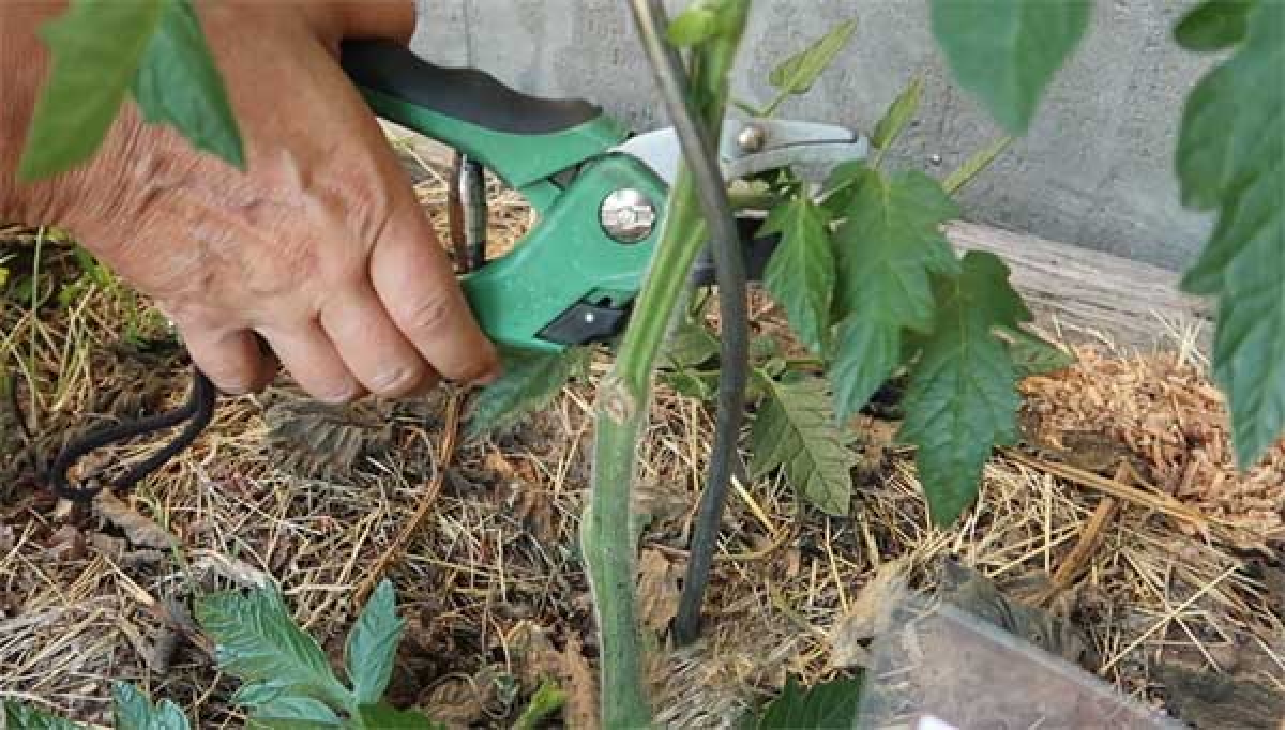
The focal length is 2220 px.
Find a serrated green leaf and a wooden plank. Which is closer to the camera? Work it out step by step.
Serrated green leaf: pixel (964, 384), depth ≈ 52.5 cm
Wooden plank: pixel (1093, 290), depth ≈ 81.8 cm
Comparison: 52.5 < 81.8
Closer to the camera: serrated green leaf
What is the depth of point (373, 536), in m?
0.741
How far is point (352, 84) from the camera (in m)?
0.587
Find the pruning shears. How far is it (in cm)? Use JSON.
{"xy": [564, 195], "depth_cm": 59.0}
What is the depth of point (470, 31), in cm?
97.4
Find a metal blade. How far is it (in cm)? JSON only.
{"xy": [757, 148], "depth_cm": 55.6}
